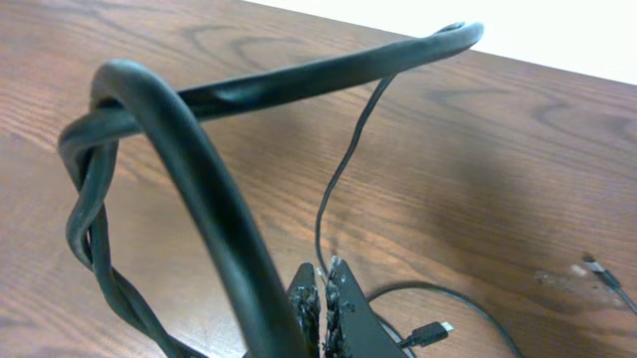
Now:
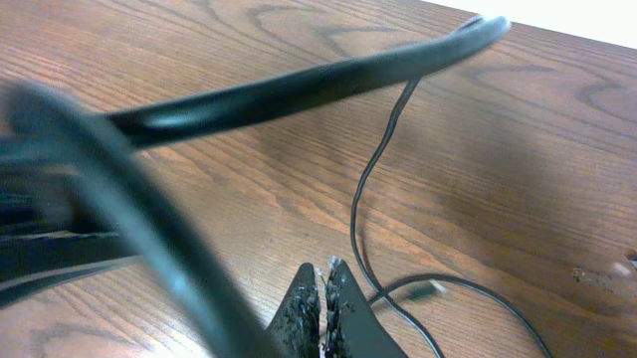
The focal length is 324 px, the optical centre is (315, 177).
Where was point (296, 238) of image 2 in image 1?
[279, 253]
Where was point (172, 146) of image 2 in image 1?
[160, 170]
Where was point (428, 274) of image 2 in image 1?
[405, 283]
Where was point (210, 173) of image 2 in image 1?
hidden
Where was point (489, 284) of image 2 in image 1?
[461, 290]
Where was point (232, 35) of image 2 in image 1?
[217, 65]
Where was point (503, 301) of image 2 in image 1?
[474, 305]
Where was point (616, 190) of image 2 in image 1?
[570, 198]
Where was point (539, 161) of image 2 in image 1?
[502, 174]
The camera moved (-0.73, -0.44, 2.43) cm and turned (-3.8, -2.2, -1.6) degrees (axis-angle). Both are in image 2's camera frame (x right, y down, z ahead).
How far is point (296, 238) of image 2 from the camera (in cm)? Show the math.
In image 1: (279, 253)
Lens distortion: small
With the camera's turn undone = (279, 253) rotated by (3.8, 2.2, 1.6) degrees = (290, 230)
Parallax in y = 230 - 238 = -8 px, too small to triangulate
Estimated depth ≈ 34.5 cm
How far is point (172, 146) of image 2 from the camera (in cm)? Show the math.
In image 1: (160, 170)
Lens distortion: small
With the camera's turn undone = (160, 170) rotated by (3.8, 2.2, 1.6) degrees = (175, 145)
Parallax in x = 175 - 172 = 3 px, too small to triangulate
Estimated depth ≈ 39.3 cm
